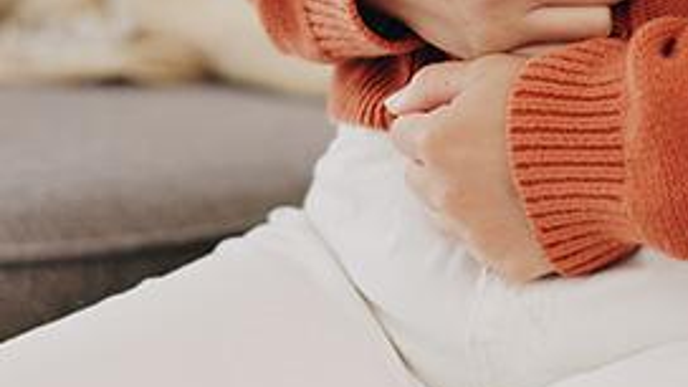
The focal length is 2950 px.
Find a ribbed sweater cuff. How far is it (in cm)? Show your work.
Position in the image: (572, 153)
Endpoints: (567, 46), (580, 274)
Span in the image = √((580 - 567)² + (274 - 46)²) = 228 px
Actual span ≈ 10.0 cm
Distance from the camera = focal length × actual span / span in the image = 2950 × 10.0 / 228 = 129.4 cm
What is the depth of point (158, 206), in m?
1.812
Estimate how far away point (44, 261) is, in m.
1.733
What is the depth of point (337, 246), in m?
1.441
